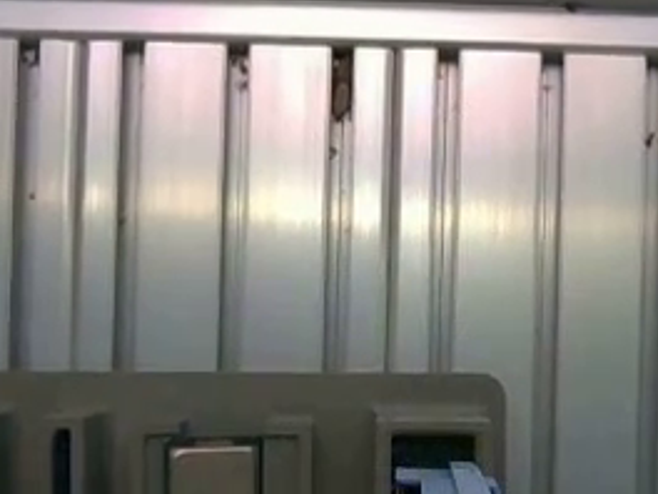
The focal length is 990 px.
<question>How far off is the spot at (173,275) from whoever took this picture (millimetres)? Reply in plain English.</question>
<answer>The camera sees the spot at (173,275) at a depth of 381mm.</answer>
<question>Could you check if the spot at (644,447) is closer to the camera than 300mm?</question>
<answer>no</answer>
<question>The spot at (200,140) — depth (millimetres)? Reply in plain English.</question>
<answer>Looking through the camera, the spot at (200,140) is about 385mm away.</answer>
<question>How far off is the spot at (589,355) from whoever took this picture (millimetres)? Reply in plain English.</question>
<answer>The distance between the camera and the spot at (589,355) comes out to 367mm.</answer>
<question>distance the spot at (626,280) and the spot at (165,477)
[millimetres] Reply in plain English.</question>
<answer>The 3D distance between the spot at (626,280) and the spot at (165,477) comes to 186mm.</answer>
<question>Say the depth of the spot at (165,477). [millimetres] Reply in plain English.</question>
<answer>The distance from the camera to the spot at (165,477) is 356mm.</answer>
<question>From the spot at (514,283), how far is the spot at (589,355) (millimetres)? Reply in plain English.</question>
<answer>The distance from the spot at (514,283) to the spot at (589,355) is 40mm.</answer>
